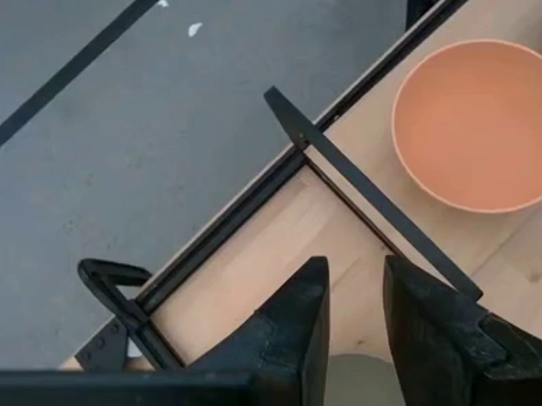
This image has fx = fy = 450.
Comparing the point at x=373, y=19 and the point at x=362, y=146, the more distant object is the point at x=373, y=19.
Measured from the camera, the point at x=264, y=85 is 1.481m away.
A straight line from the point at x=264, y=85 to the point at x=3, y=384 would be 1.500m long.
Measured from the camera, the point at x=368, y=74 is 0.468m away.
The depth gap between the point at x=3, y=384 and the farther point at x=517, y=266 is 0.379m.
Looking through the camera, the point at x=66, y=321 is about 1.485m away.
